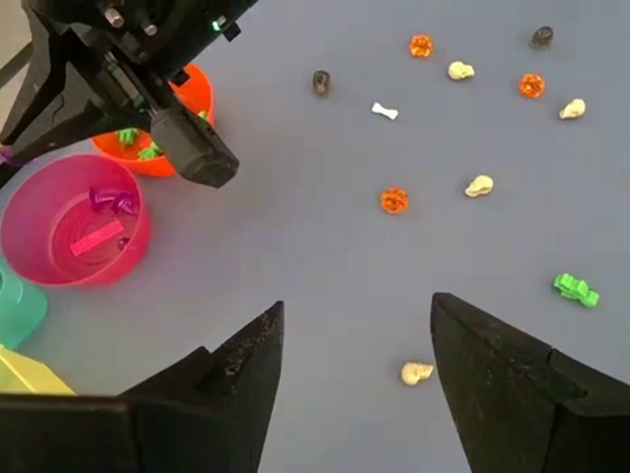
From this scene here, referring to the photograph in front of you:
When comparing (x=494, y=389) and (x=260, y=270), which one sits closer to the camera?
(x=494, y=389)

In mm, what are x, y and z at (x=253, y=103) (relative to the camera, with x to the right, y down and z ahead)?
(-62, -134, 429)

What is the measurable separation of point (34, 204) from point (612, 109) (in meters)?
0.538

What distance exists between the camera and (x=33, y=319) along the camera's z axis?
343mm

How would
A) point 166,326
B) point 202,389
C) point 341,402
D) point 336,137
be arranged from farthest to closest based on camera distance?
point 336,137
point 166,326
point 341,402
point 202,389

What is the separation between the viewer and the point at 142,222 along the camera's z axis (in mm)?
349

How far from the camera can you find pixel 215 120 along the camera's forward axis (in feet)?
1.390

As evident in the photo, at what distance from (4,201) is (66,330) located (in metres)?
0.151

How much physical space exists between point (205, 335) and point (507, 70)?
386mm

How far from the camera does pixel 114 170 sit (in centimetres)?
36.6

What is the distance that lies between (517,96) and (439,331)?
395 mm

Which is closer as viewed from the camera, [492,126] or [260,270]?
[260,270]

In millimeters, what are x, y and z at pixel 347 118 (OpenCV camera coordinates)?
(31, -115, 417)

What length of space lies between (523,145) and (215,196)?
0.289 metres

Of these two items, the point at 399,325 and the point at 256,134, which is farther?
the point at 256,134

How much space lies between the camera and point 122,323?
35.0 cm

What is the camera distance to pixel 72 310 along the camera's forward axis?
35.6 cm

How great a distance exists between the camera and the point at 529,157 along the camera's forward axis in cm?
39.3

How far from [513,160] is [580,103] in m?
0.087

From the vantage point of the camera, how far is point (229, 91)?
0.437 metres

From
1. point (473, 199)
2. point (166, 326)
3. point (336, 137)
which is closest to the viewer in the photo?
point (166, 326)

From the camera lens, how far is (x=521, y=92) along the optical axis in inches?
16.52

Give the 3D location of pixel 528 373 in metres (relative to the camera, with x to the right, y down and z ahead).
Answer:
(0.033, 0.021, 0.066)
